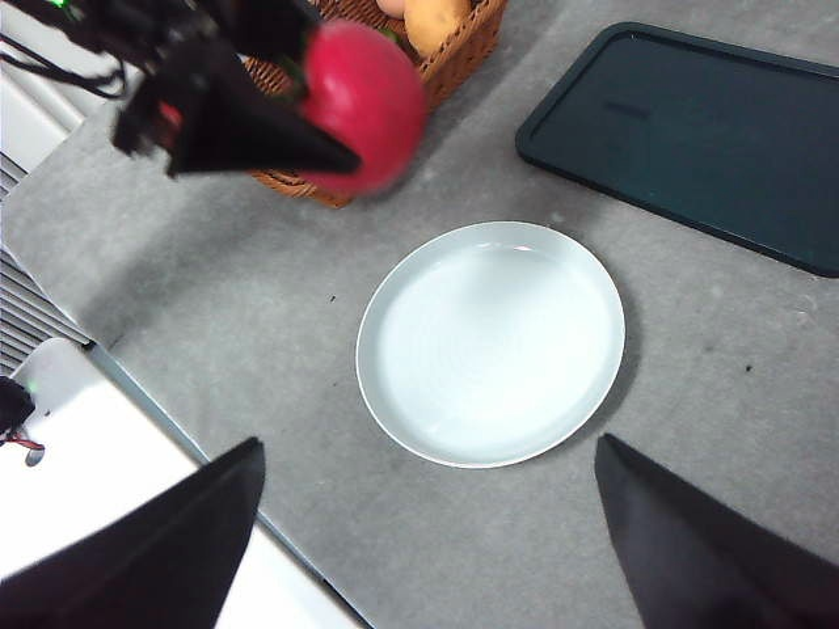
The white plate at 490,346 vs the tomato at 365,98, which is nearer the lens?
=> Going with the tomato.
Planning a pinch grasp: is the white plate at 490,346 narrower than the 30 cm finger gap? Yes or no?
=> yes
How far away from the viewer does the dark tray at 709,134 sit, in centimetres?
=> Approximately 43.5 cm.
